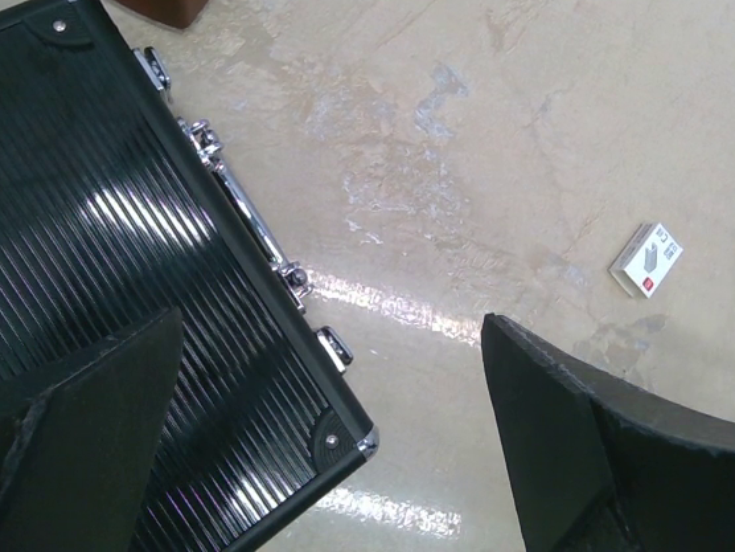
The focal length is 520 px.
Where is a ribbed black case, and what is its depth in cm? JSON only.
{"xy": [79, 220], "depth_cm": 24.7}
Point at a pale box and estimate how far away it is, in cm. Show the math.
Pixel: (647, 260)
Opposite edges: (625, 289), (666, 231)
Size in pixels = √((666 − 625)² + (289 − 231)²) = 71 px
Real size ≈ 5.6 cm
Depth = focal length × real size / size in pixels = 520 × 5.6 / 71 = 41.0 cm
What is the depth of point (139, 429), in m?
0.117
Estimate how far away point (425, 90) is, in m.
0.376
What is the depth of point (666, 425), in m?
0.072
